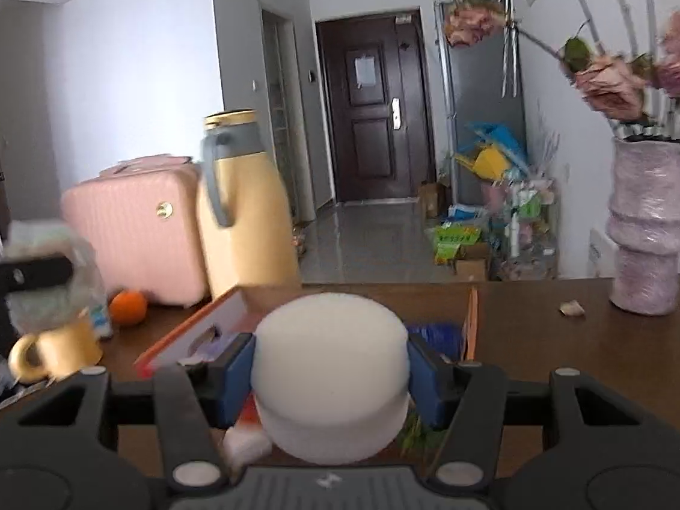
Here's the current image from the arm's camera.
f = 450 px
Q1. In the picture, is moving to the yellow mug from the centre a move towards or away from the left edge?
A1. Towards

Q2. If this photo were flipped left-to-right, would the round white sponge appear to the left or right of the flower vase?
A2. Right

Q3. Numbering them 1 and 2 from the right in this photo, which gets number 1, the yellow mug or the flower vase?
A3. The flower vase

